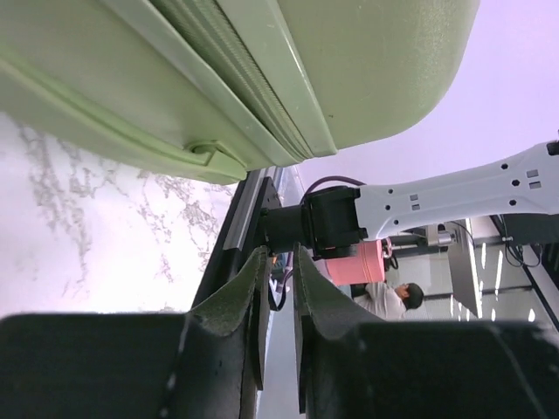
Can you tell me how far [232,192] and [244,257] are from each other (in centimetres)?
8.0

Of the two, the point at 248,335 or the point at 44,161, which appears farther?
the point at 44,161

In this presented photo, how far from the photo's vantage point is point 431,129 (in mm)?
626

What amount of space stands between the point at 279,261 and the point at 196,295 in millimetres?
208

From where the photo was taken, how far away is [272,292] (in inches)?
18.81

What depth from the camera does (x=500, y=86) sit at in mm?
550

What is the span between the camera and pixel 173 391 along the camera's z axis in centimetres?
3.6

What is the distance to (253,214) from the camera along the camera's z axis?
45.4 cm

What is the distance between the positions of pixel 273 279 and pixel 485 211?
28.4 cm

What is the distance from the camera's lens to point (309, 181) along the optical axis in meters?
0.773

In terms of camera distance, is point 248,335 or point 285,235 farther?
point 285,235

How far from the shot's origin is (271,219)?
0.456m

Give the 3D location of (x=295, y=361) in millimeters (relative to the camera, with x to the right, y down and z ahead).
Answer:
(17, 239, 540)

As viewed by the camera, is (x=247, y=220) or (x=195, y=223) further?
(x=247, y=220)

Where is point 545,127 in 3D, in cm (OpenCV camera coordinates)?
(44.4, -14.3, 57.6)

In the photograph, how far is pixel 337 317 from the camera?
75 millimetres

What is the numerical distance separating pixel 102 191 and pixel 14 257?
0.069 m
